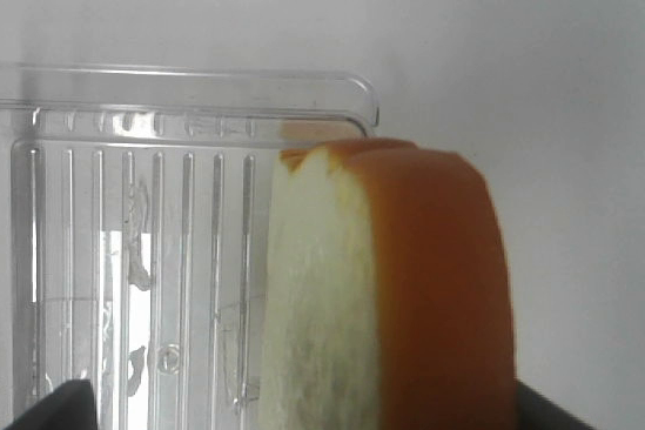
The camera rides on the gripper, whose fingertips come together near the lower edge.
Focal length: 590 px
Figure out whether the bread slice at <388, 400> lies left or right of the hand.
right
